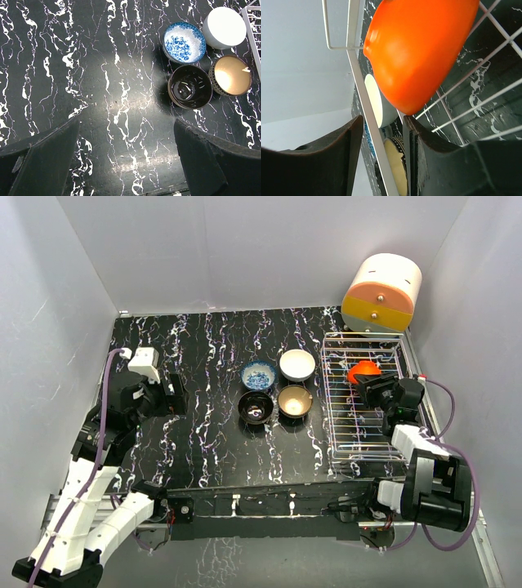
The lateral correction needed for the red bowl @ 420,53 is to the right.
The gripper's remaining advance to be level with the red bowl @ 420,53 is 0.7cm.
